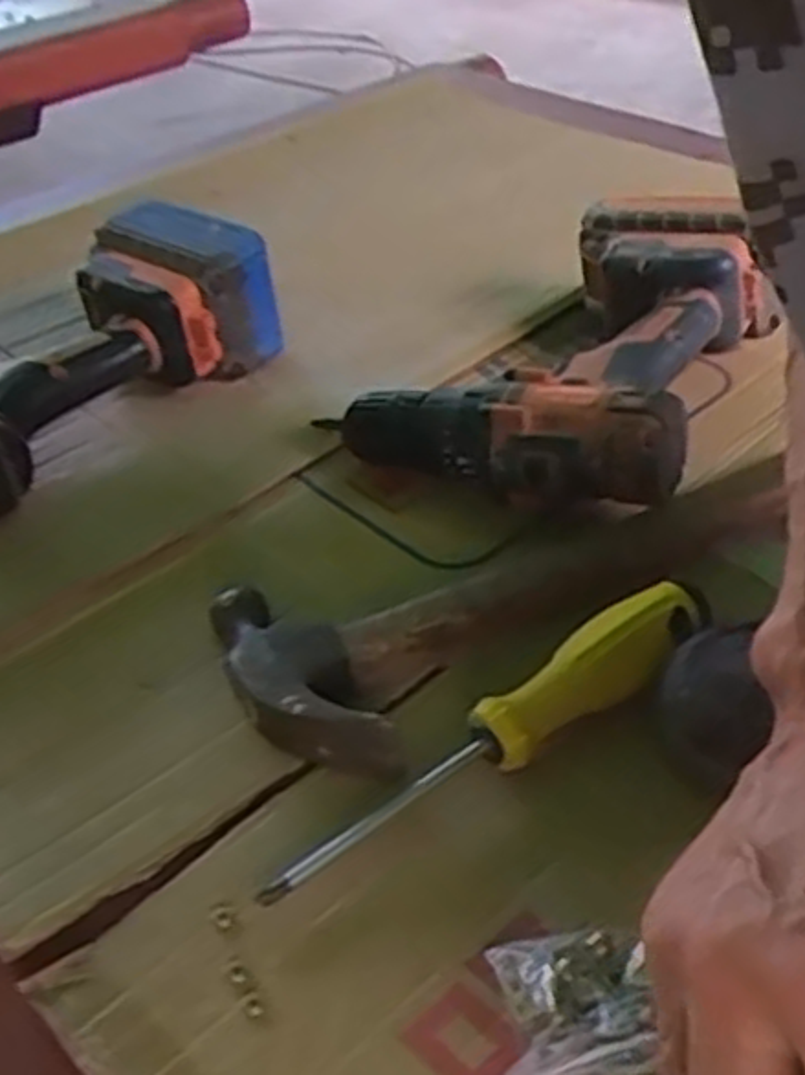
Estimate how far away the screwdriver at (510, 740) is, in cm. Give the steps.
Opposite edges: (266, 904), (692, 587)
Physical span across the line of sight ≈ 19.9 cm
Span in pixels = √((692 - 266)² + (904 - 587)²) = 531 px
Focal length ≈ 1130 px
Distance = focal length · physical span / span in pixels = 1130 · 19.9 / 531 = 42.3 cm
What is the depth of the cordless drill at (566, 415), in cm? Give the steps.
Opposite edges: (387, 466), (737, 199)
Physical span across the line of sight ≈ 23.0 cm
Span in pixels = √((737 - 387)² + (466 - 199)²) = 440 px
Distance = focal length · physical span / span in pixels = 1130 · 23.0 / 440 = 59.1 cm
